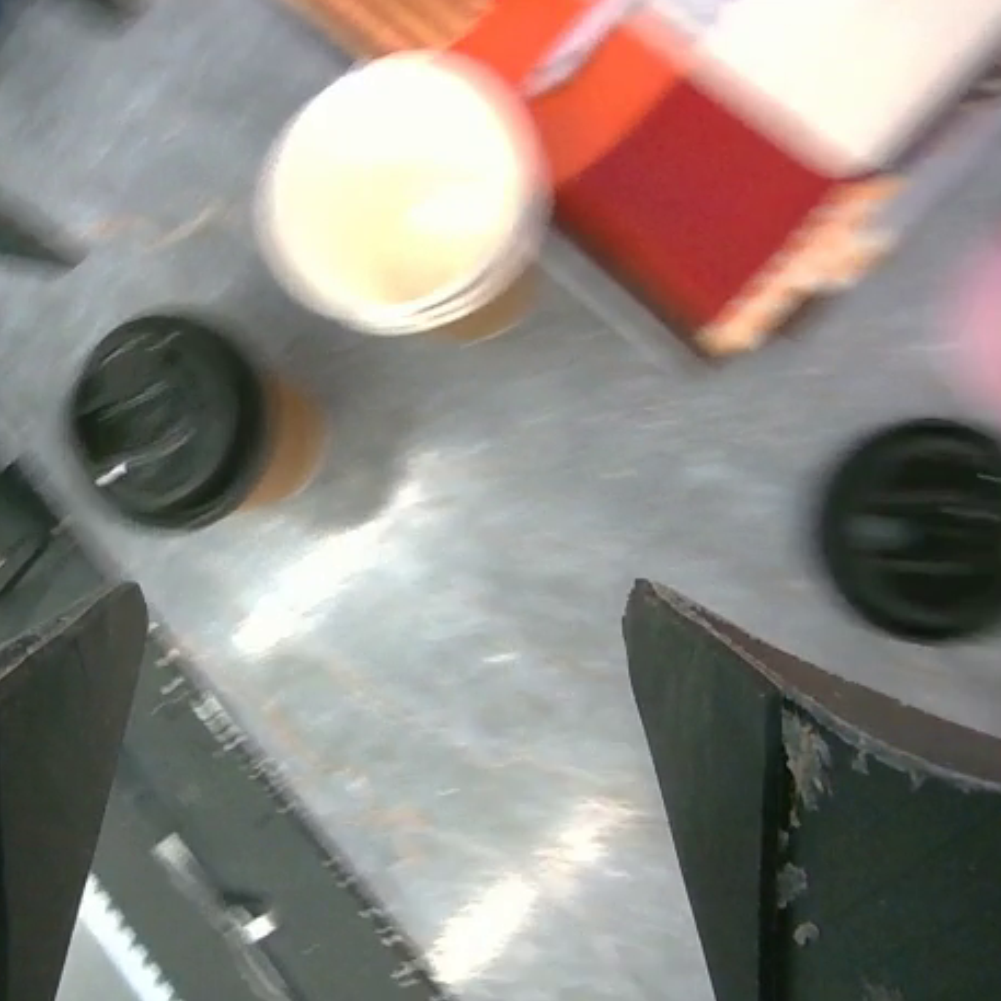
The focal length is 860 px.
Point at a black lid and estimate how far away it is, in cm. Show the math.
Location: (932, 528)
Edges: (932, 419), (932, 640)
Apparent size = 640 − 419 = 221 px
Physical size ≈ 8.4 cm
Distance from the camera = focal length × physical size / apparent size = 860 × 8.4 / 221 = 32.7 cm
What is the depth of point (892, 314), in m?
0.343
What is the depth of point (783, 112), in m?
0.355
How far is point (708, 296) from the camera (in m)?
0.356
